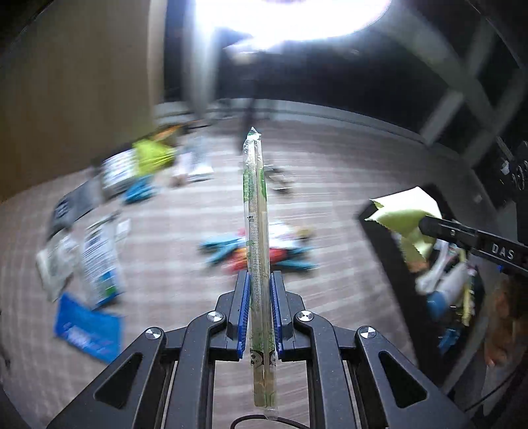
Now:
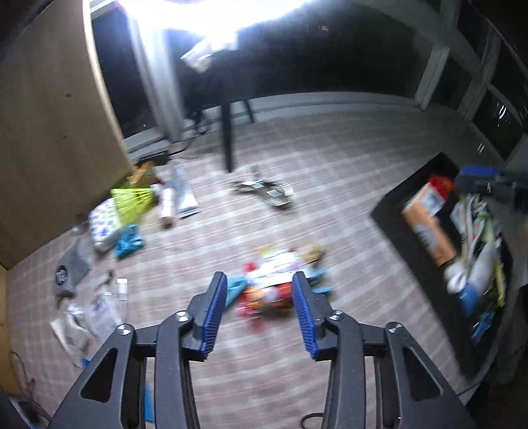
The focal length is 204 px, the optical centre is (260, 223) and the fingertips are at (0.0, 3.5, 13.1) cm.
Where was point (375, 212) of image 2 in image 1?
[362, 216]
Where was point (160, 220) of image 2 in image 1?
[172, 179]
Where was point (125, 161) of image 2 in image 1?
[150, 122]
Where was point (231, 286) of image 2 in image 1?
[224, 244]
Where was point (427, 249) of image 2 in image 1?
[402, 255]
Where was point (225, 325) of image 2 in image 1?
[211, 277]
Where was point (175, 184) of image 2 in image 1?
[192, 152]
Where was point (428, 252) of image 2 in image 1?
[403, 258]
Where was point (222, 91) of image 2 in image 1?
[252, 87]
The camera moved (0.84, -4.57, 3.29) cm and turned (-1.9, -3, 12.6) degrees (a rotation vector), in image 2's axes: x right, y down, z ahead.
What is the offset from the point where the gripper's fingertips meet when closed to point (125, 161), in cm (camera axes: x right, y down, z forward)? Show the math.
Match in image 1: (150, 122)
Lens distortion: too large to triangulate
Estimated depth ≈ 24.3 cm
Right of the camera ≈ -20.0 cm
Down from the camera ≈ -9.2 cm
From the fingertips = (right, down, depth) − fingertips = (-20.0, -9.2, 24.3) − (0.0, 3.5, 13.1) = (-20.0, -12.7, 11.2) cm
If I closed now, would that point be between the fingertips? no
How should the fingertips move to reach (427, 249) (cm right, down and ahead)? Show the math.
Match in image 1: (402, 255)
Lens distortion: too large to triangulate
Estimated depth ≈ 19.0 cm
Right of the camera ≈ 21.1 cm
Down from the camera ≈ 3.3 cm
From the fingertips = (right, down, depth) − fingertips = (21.1, 3.3, 19.0) − (0.0, 3.5, 13.1) = (21.1, -0.2, 5.9) cm
If I closed now, would that point be between the fingertips? no
